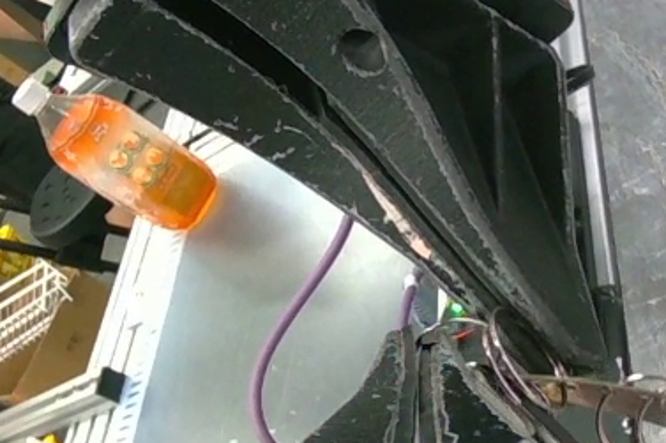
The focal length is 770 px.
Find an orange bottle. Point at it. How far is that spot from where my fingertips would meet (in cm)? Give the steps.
Where the fingertips would meet: at (419, 346), depth ~ 15.0 cm
Orange bottle: at (115, 152), depth ~ 72.4 cm
Ahead = object depth - fingertip depth = 72.4 - 15.0 = 57.4 cm
Right of the fingertips ~ -29.4 cm
Down from the fingertips ~ -11.9 cm
Total distance = sqrt(ahead**2 + right**2 + down**2) = sqrt(57.4**2 + (-29.4)**2 + (-11.9)**2) = 65.6 cm
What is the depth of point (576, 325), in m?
0.161
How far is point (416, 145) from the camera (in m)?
0.148
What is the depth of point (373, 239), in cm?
60.3
